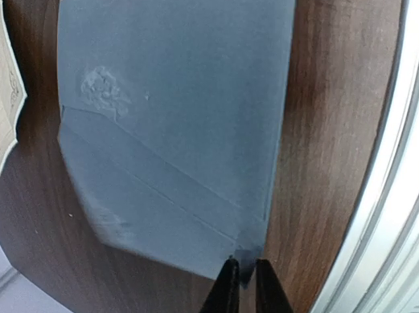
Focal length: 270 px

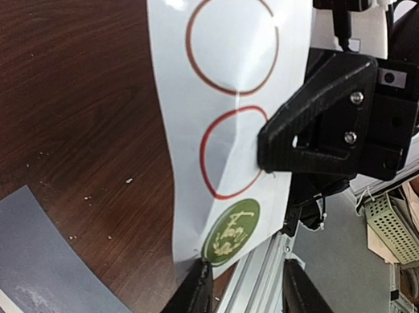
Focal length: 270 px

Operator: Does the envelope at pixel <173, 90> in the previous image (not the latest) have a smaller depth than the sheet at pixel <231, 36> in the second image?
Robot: No
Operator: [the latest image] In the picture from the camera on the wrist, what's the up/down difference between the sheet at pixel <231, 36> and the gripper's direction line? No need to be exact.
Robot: Up by 0.08 m
